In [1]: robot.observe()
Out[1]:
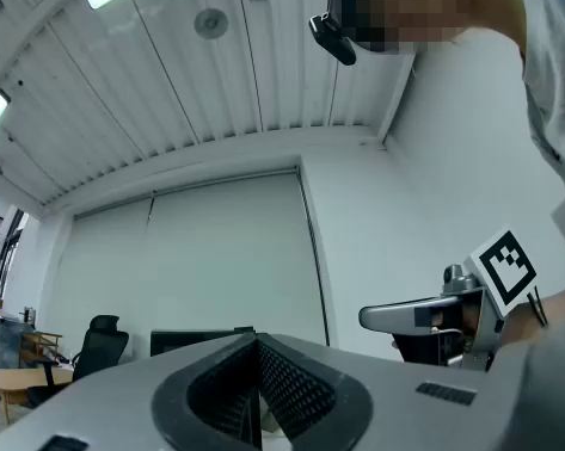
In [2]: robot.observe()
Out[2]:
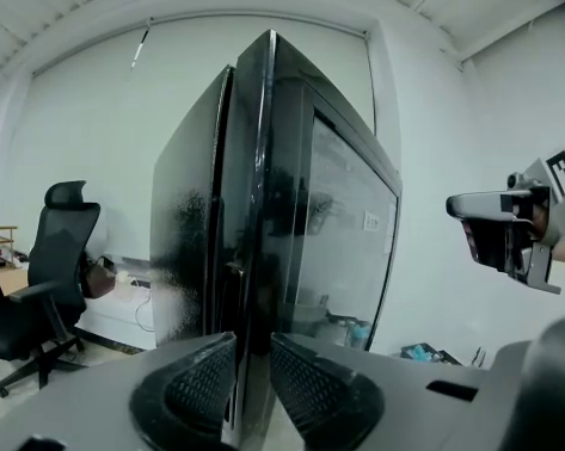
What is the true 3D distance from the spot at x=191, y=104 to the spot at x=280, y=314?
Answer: Straight line: 1.28 m.
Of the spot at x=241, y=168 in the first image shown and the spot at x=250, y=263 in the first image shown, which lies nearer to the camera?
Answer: The nearer one is the spot at x=250, y=263 in the first image shown.
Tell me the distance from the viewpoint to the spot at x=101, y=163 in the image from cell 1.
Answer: The camera is 1.59 m from the spot at x=101, y=163 in the image from cell 1.
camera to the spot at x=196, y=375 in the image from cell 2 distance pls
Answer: About 0.06 m.
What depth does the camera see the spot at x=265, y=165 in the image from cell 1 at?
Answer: That's 1.90 m.
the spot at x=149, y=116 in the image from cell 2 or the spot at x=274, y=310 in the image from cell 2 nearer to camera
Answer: the spot at x=274, y=310 in the image from cell 2
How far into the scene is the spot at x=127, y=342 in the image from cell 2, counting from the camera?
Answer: Maybe 0.70 m.
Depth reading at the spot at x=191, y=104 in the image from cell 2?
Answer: It's 0.93 m away.
